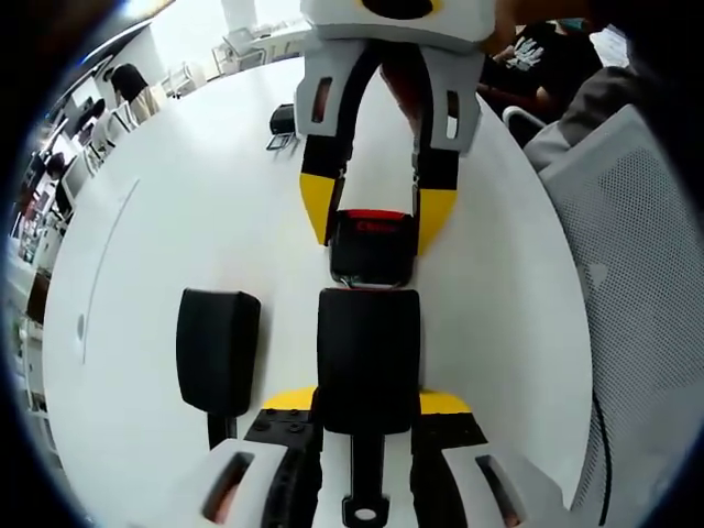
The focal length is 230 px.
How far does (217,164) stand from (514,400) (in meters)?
0.342

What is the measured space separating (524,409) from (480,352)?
0.059m

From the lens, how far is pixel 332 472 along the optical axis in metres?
0.103

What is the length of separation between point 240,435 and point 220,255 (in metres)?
0.129

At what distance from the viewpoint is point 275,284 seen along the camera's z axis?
0.146 metres

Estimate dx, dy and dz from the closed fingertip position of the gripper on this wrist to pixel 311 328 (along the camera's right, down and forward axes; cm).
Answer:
(-3.4, -3.0, 2.0)

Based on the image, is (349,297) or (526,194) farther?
(526,194)

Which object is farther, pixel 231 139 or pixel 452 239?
pixel 231 139

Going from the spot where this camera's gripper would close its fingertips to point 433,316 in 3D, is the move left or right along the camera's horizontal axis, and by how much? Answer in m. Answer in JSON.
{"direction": "right", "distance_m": 0.041}

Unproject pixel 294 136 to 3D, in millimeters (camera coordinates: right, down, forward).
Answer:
(-72, -152, 205)

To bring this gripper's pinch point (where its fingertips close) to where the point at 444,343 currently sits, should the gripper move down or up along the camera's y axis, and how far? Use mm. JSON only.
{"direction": "up", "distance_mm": 20}

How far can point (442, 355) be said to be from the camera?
0.426 ft

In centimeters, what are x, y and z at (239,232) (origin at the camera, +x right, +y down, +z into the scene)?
(-9.6, -3.7, 16.1)

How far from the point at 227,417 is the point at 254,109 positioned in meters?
0.364

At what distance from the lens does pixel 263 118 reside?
227 mm

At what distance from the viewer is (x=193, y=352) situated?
3.92 inches

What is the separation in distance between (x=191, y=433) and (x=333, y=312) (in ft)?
0.470

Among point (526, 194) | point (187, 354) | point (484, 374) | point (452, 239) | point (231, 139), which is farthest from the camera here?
point (231, 139)

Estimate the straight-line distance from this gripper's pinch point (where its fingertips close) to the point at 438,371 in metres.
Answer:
0.043

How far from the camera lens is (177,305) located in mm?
139

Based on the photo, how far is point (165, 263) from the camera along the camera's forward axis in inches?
5.98

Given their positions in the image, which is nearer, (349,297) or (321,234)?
(349,297)

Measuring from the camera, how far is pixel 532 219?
0.170 m

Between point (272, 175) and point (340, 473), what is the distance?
234 mm

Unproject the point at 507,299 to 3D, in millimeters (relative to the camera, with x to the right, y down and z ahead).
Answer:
(103, 13, 142)

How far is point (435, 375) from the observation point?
0.126m

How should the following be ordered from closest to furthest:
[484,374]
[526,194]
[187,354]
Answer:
[187,354] < [484,374] < [526,194]
